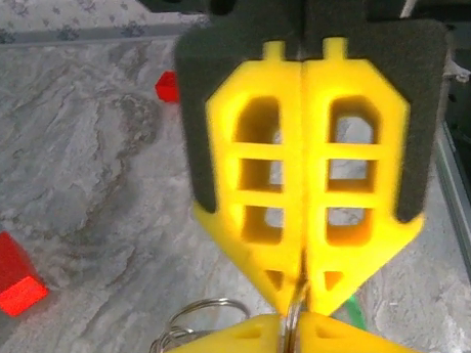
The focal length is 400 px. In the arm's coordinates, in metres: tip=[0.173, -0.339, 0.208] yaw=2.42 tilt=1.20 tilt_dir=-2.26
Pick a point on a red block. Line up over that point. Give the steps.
Red block: at (14, 287)
Where the gripper would land: below the picture
Gap right in the picture ≈ -0.216 m
Gap up in the picture ≈ 0.107 m
Picture right, in the arm's axes = (cos(yaw), sin(yaw)) = (cos(2.42), sin(2.42)) = (-0.751, 0.661)
Picture up, in the arm's axes = (-sin(yaw), cos(yaw)) = (-0.661, -0.751)
Move = gap right × picture right + gap up × picture up = -0.216 × (-0.751, 0.661) + 0.107 × (-0.661, -0.751) = (0.091, -0.223) m
Target = tip + move = (0.173, -0.339) + (0.091, -0.223) = (0.264, -0.562) m
Distance to move = √(0.091² + (-0.223)²) = 0.241 m
Already lined up (within 0.02 m)? 0.241 ≥ 0.02, so no
